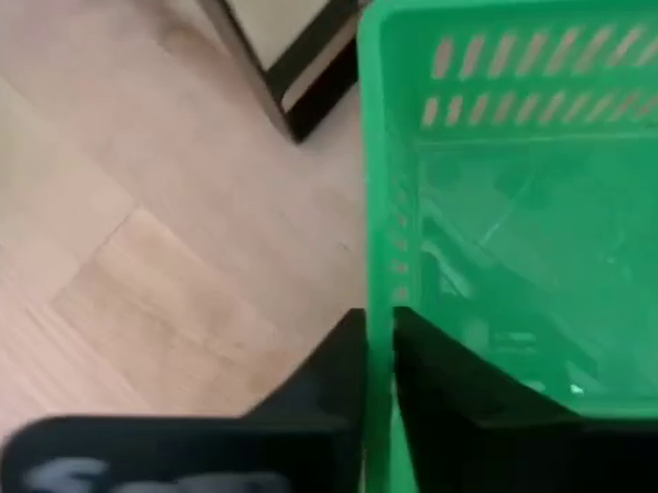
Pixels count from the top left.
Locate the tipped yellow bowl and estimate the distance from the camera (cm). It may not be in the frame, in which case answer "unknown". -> unknown
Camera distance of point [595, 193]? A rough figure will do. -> 13 centimeters
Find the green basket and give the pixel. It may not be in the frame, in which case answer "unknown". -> [579, 247]
